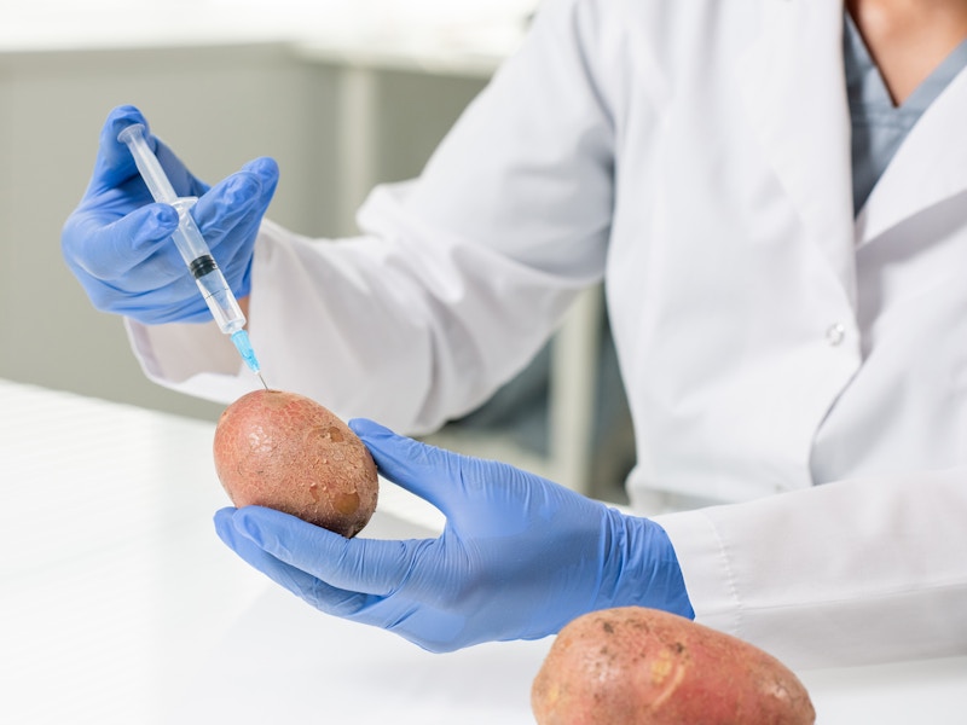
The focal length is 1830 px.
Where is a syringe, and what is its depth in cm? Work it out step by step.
Pixel: (192, 247)
Endpoints: (129, 126), (267, 387)
Size in pixels = √((267 − 129)² + (387 − 126)²) = 295 px
True size ≈ 14.3 cm
Depth = focal length × true size / size in pixels = 1830 × 14.3 / 295 = 88.7 cm
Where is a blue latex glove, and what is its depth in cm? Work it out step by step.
Pixel: (473, 561)
Endpoints: (219, 535), (679, 568)
Size in pixels = √((679 − 219)² + (568 − 535)²) = 461 px
True size ≈ 19.2 cm
Depth = focal length × true size / size in pixels = 1830 × 19.2 / 461 = 76.2 cm
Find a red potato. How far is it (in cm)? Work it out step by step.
Pixel: (295, 460)
Endpoints: (220, 418), (375, 506)
Size in pixels = √((375 − 220)² + (506 − 418)²) = 178 px
True size ≈ 7.6 cm
Depth = focal length × true size / size in pixels = 1830 × 7.6 / 178 = 78.1 cm
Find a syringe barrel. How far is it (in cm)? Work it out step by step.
Pixel: (206, 270)
Endpoints: (174, 202), (235, 331)
Size in pixels = √((235 − 174)² + (331 − 202)²) = 143 px
True size ≈ 6.9 cm
Depth = focal length × true size / size in pixels = 1830 × 6.9 / 143 = 88.3 cm
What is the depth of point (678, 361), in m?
1.064
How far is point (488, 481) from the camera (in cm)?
76.3
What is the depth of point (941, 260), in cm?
97.0
